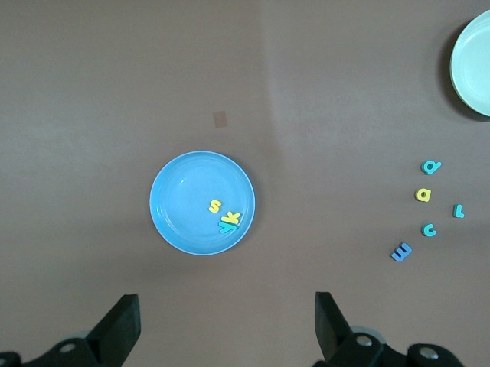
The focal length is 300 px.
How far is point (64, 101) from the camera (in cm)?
56.1
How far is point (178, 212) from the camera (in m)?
0.575
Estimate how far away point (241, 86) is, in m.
0.559
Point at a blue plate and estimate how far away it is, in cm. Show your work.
Position in the image: (184, 206)
Endpoints: (149, 202), (255, 202)
Apparent span = 255 - 149 = 106 px
Physical span ≈ 19.7 cm
Distance = focal length × physical span / apparent span = 300 × 19.7 / 106 = 55.8 cm
